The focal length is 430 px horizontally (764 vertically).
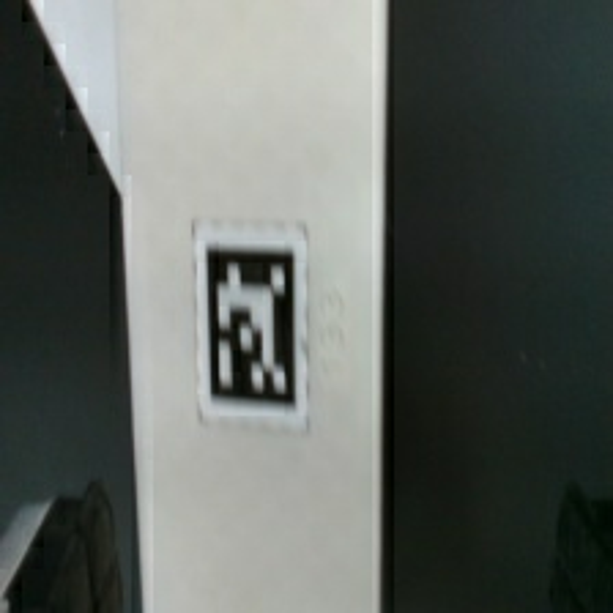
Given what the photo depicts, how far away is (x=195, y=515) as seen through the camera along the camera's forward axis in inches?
4.02

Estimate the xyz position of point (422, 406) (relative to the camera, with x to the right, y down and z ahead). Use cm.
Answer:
(3.1, 1.7, 12.2)

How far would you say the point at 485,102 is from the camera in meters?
0.110

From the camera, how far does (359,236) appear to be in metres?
0.089

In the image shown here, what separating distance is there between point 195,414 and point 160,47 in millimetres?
46

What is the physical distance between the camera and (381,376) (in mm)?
93

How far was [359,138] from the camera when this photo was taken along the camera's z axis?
0.087 meters

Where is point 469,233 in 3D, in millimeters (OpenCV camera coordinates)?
(42, -10, 114)

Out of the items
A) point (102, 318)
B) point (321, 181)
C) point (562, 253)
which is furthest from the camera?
point (102, 318)

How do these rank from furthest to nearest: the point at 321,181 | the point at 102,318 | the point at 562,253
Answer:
the point at 102,318 > the point at 562,253 > the point at 321,181

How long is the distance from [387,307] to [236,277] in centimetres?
4.5

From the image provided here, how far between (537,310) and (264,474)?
7.4 centimetres

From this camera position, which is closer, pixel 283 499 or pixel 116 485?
pixel 283 499

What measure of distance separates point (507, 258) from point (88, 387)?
127mm

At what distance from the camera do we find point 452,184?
0.113 metres

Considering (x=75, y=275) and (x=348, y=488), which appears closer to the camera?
(x=348, y=488)

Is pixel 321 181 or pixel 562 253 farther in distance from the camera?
pixel 562 253

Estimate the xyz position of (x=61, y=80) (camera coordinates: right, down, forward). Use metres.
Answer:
(-0.075, -0.037, 0.130)

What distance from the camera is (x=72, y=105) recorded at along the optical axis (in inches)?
5.12

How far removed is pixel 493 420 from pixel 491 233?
0.095 feet

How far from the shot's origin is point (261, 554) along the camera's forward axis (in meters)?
0.101

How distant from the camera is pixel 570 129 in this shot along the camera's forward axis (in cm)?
10.7

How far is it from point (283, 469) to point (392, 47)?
6.6cm
